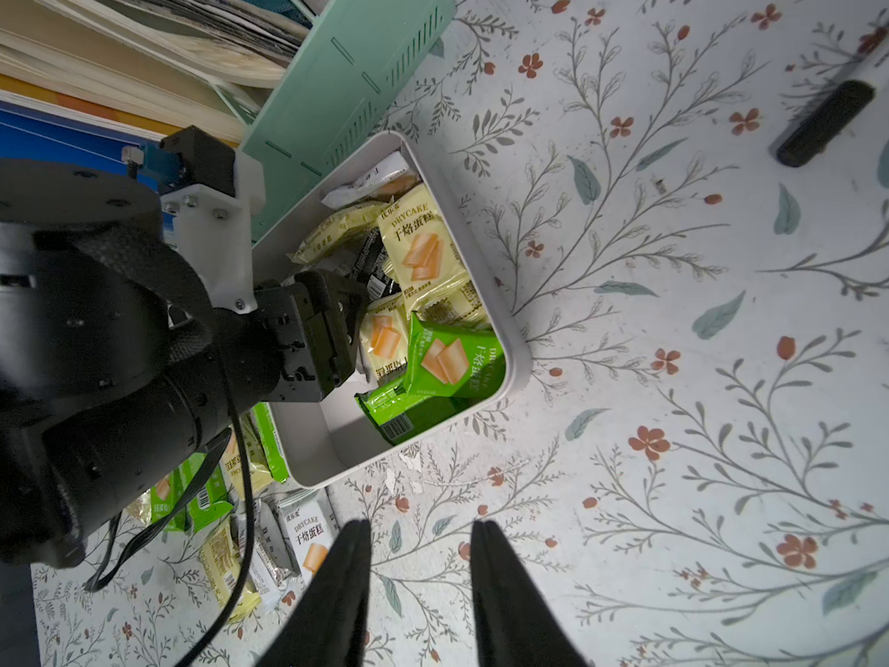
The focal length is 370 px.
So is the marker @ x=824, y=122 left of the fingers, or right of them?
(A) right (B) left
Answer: A
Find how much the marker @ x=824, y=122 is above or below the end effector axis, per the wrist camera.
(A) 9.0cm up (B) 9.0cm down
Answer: A
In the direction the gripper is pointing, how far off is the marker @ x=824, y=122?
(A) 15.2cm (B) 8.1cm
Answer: A
